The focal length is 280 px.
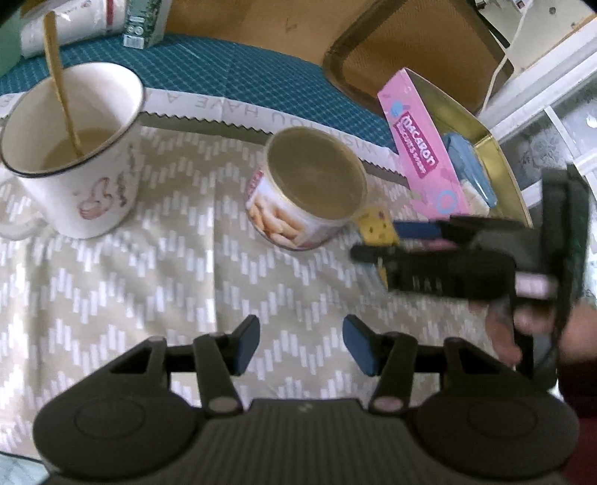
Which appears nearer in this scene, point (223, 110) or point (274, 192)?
point (274, 192)

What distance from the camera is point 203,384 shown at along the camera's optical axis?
0.213ft

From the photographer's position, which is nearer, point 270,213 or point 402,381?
point 402,381

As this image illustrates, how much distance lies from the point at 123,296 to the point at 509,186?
0.629 m

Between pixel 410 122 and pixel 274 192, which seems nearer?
pixel 274 192

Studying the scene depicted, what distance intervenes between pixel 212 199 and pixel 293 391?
153 mm

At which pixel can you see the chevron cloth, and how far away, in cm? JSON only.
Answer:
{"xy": [149, 283], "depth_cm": 15.9}

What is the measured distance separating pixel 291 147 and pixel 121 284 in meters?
0.147

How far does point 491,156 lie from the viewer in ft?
1.567

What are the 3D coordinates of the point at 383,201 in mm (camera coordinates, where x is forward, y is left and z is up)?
(290, -85, 57)

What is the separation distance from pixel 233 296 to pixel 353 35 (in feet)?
1.445

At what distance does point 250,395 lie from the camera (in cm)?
16.5

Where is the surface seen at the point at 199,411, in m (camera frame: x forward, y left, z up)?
(0.056, 0.025, -0.038)

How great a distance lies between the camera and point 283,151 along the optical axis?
0.180m

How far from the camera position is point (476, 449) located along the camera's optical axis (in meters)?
0.038

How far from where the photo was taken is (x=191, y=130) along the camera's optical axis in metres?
0.212

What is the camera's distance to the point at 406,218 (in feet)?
0.978

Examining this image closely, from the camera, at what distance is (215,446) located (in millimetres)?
44
